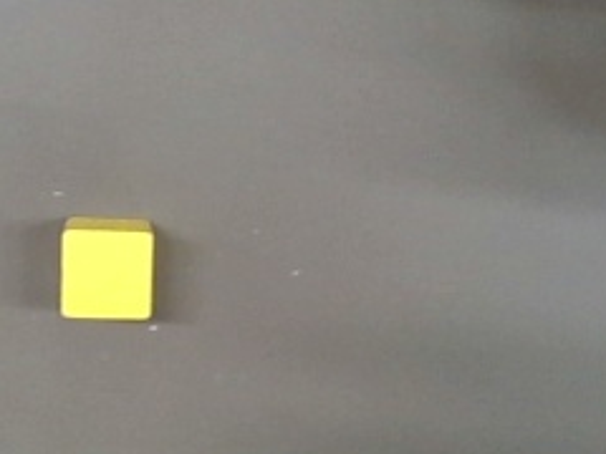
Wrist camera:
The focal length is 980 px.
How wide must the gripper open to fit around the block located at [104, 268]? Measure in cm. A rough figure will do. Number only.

5

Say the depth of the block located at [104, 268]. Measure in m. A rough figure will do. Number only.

0.54

